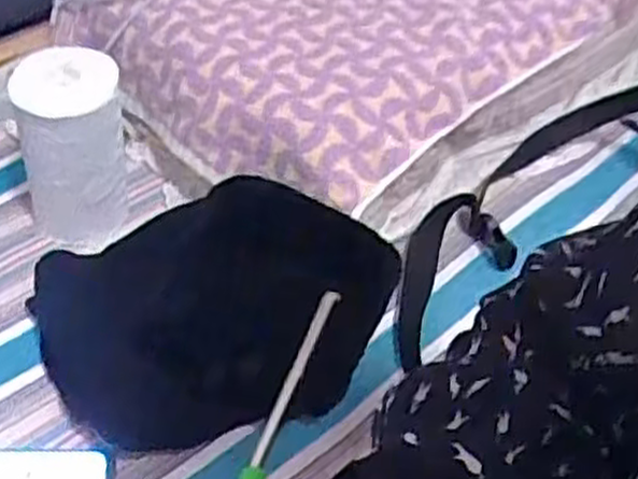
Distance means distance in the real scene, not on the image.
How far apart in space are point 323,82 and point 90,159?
0.627 feet

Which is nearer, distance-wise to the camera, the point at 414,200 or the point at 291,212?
the point at 291,212

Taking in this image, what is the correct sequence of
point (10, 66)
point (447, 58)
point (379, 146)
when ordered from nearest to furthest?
point (379, 146), point (447, 58), point (10, 66)

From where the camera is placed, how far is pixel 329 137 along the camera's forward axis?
0.647 meters

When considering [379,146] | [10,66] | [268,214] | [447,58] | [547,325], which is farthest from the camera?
[10,66]

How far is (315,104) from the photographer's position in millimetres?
667

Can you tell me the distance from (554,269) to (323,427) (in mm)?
279

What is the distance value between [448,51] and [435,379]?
0.461 meters

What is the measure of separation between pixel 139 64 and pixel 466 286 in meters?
0.340

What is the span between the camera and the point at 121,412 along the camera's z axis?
536 millimetres

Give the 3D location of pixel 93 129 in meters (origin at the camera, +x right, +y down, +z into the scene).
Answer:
(-0.162, -0.079, 0.609)

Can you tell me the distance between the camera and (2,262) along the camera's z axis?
666mm

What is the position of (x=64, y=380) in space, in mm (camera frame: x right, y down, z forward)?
(-178, 98, 577)

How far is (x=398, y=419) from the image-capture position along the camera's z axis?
1.050 feet

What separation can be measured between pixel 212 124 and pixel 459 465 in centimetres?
45.6

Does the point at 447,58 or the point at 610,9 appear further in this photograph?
the point at 610,9

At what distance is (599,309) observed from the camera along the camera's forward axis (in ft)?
1.020

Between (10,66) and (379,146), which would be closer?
(379,146)

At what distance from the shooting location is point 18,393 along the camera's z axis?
572mm

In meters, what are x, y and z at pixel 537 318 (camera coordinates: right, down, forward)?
(0.086, 0.031, 0.346)

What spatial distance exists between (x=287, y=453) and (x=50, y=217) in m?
0.273

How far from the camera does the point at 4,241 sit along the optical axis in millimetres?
678

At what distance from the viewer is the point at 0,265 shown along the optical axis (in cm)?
66.4
